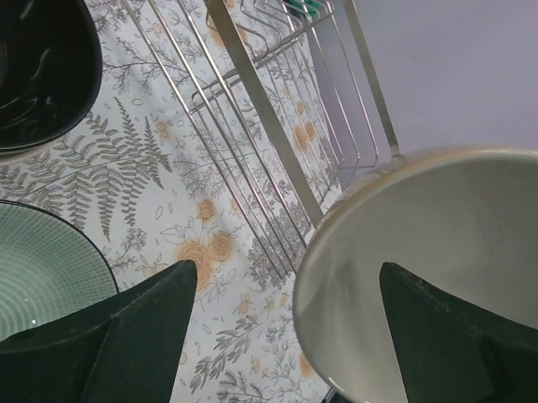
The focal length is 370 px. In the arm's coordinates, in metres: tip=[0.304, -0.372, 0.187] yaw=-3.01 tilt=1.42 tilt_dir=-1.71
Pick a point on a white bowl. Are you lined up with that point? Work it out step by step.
White bowl: at (493, 223)
Spot straight below the gripper: (287, 270)
Offset right in the image ≈ 0.026 m
Offset up in the image ≈ 0.014 m
Image right, in the arm's axes = (cos(yaw), sin(yaw)) = (cos(-3.01), sin(-3.01)) = (-0.991, -0.131)
Image up, in the arm's axes = (-sin(yaw), cos(yaw)) = (0.131, -0.991)
Move = offset right · image right + offset up · image up = 0.026 · (-0.991, -0.131) + 0.014 · (0.131, -0.991) = (-0.024, -0.017) m
Target = tip + move = (0.304, -0.372) + (-0.024, -0.017) = (0.280, -0.389) m
Length of the move = √((-0.024)² + (-0.017)²) = 0.029 m
Lined up (within 0.02 m)? 0.029 ≥ 0.02, so no
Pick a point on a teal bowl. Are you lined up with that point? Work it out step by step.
Teal bowl: at (54, 274)
Spot straight below the gripper: (287, 270)
Offset right in the image ≈ -0.029 m
Offset up in the image ≈ 0.007 m
Image right, in the arm's axes = (cos(yaw), sin(yaw)) = (cos(-3.01), sin(-3.01)) = (-0.991, -0.131)
Image up, in the arm's axes = (-sin(yaw), cos(yaw)) = (0.131, -0.991)
Move = offset right · image right + offset up · image up = -0.029 · (-0.991, -0.131) + 0.007 · (0.131, -0.991) = (0.030, -0.003) m
Target = tip + move = (0.304, -0.372) + (0.030, -0.003) = (0.334, -0.375) m
Length of the move = √(0.030² + (-0.003)²) = 0.030 m
Lined up (within 0.02 m)? 0.030 ≥ 0.02, so no
